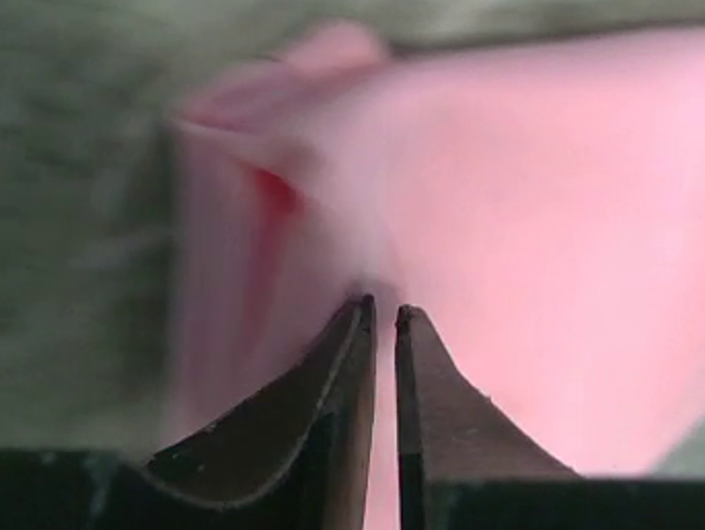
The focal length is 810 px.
What is the depth value of the surface at [350, 142]?
1: 135 mm 2: 82 mm
1

What depth does the camera see the surface at [701, 457] at?
1: 812 mm 2: 437 mm
2

Along the viewing direction, how far away is the surface at [364, 144]?
1: 430 mm 2: 138 mm 3: 243 mm
2

If I'm looking through this camera, how far away is the surface at [257, 434]?
1: 87 mm 2: 44 mm
1

Measure how far the surface at [350, 142] and the surface at [658, 313] are from each other.
1: 152 mm 2: 263 mm
1

What's the camera depth reading for the surface at [280, 70]?
1: 84 mm 2: 216 mm 3: 135 mm
3

Tell me if the surface at [317, 19] is beyond 80 mm from the camera.
1: No 2: Yes
2

how far between the surface at [257, 434] and the surface at [701, 457]
1: 415 mm 2: 194 mm
1

